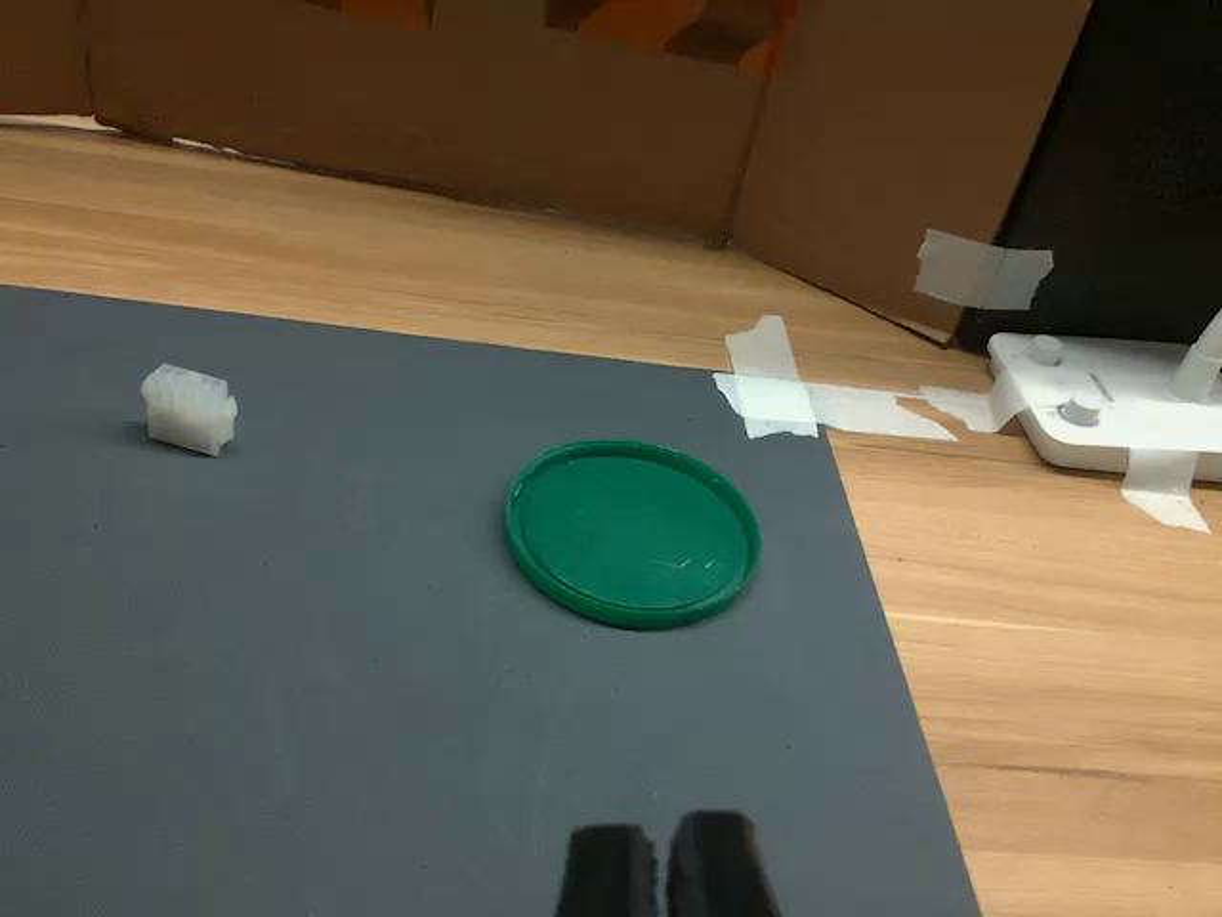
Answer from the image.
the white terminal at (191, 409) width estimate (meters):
0.03
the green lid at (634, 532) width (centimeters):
9
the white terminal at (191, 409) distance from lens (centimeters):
38
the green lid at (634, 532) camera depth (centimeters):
40
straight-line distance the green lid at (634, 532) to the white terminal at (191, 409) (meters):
0.15
